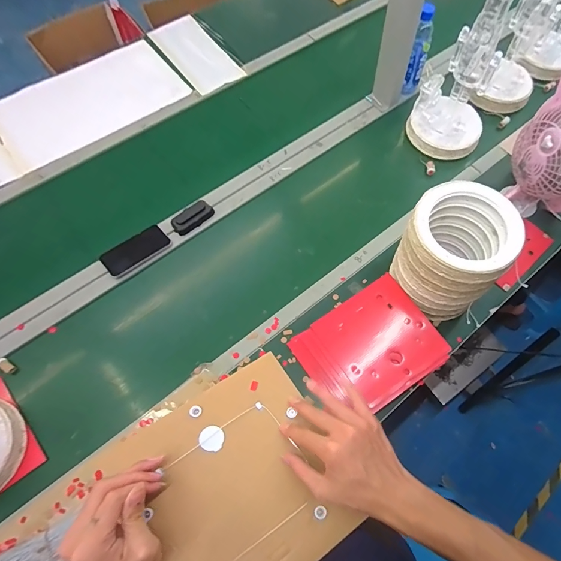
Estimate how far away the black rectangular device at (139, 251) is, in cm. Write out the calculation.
Edge pixels: (106, 269), (164, 232)
Physical span ≈ 16.6 cm
Apparent span = √((164 − 106)² + (269 − 232)²) = 69 px
Focal length ≈ 340 px
Depth = focal length × physical span / apparent span = 340 × 16.6 / 69 = 81.8 cm
